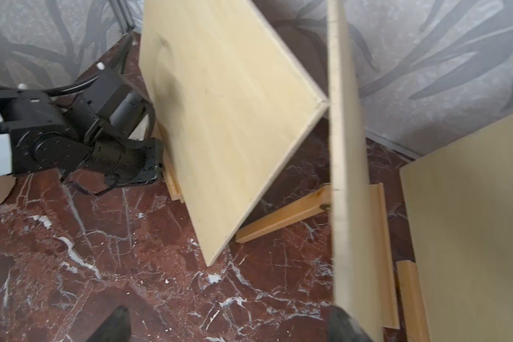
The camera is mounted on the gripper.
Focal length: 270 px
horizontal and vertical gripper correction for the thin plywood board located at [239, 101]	Right 1.1 cm / up 1.5 cm
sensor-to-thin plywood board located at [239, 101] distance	27.8 cm
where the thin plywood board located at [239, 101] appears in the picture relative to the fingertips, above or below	Above
